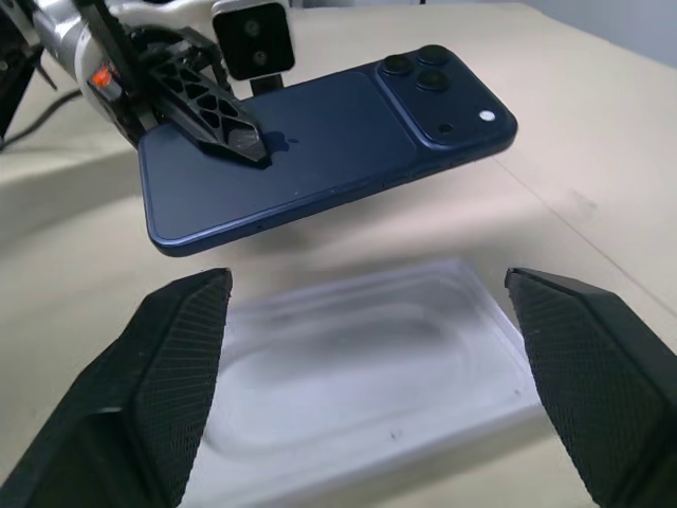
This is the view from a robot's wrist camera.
**Do you think the surface at (452, 286) or the surface at (275, 484) is closer to the camera?**
surface at (275, 484)

**Looking at this photo, would you say the surface at (308, 315) is nearer to the camera than the surface at (220, 106)? Yes or no?**
No

**The surface at (117, 118) — depth (millimetres)? Digits only.**
201

**What is the distance between the surface at (452, 286) and the surface at (275, 484), measured point to point (millimetres)? Digits only.**
143

